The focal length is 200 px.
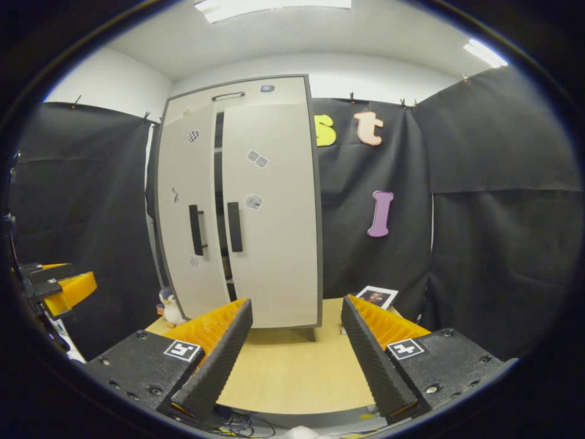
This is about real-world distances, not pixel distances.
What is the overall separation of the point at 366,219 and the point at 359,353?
43.09 inches

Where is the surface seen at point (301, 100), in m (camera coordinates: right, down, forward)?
(0.028, -0.418, 0.501)

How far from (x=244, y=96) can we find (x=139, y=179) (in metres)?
1.03

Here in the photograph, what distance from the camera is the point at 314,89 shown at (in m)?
1.07

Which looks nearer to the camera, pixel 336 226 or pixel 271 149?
pixel 271 149

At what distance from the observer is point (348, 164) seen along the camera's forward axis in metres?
1.09

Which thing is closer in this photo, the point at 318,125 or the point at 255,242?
the point at 255,242

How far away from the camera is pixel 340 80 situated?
3.448 feet

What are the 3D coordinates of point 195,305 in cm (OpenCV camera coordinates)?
(-30.9, 30.9, 51.3)

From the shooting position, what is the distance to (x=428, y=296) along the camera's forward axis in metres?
1.00

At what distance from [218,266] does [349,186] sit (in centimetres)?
89.6

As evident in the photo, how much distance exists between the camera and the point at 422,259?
1.03 meters

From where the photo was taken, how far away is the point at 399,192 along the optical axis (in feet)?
3.47

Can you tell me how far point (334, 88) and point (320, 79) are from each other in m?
0.14

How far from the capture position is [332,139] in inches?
43.20

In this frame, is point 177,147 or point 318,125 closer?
point 177,147

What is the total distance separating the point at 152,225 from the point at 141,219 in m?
0.11

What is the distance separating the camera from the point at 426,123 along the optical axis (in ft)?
2.84

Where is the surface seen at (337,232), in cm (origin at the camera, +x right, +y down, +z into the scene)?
(26.3, 8.7, 112.2)

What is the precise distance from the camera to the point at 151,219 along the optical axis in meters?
1.11

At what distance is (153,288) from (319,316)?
120.8 centimetres
